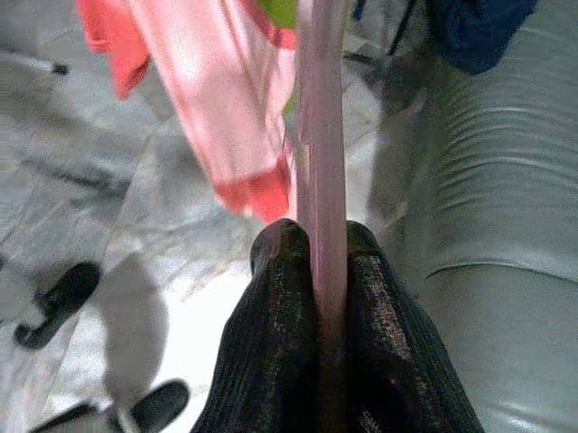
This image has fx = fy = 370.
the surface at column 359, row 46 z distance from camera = 41.0 inches
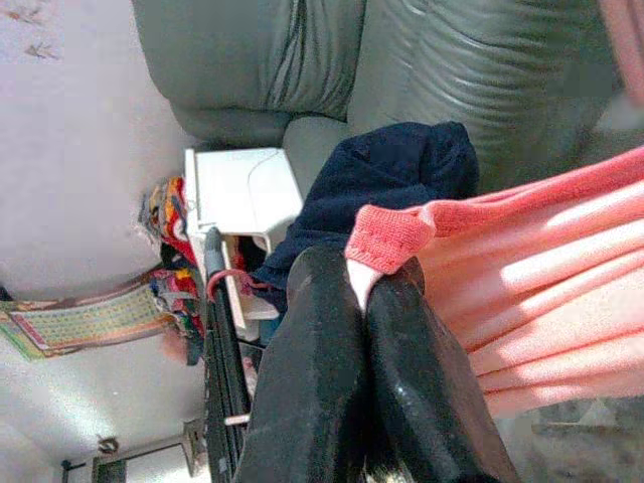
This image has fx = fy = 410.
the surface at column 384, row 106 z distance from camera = 33.5 inches
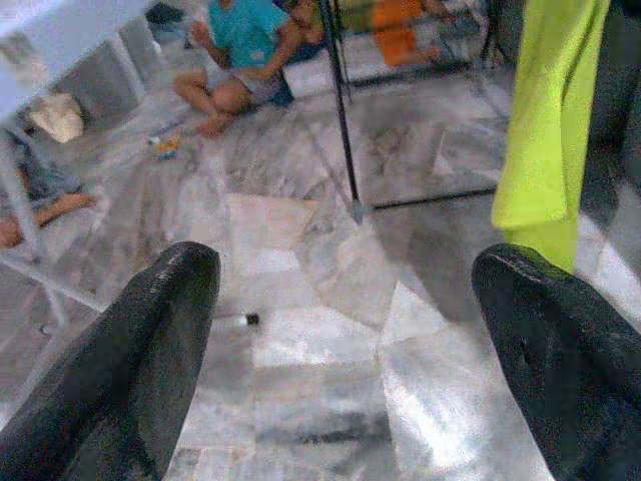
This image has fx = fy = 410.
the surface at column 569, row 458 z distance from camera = 2.6 inches
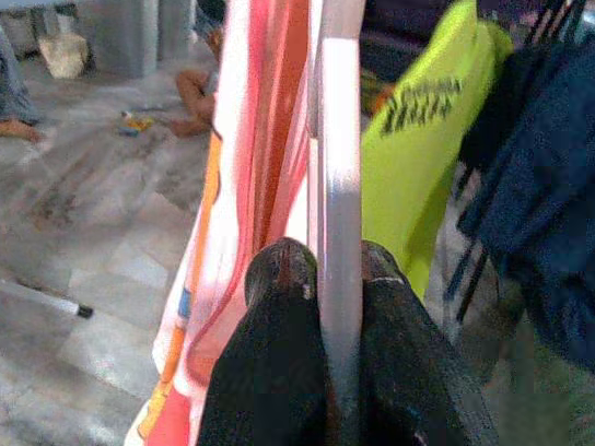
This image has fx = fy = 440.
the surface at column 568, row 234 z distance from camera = 16.9 inches
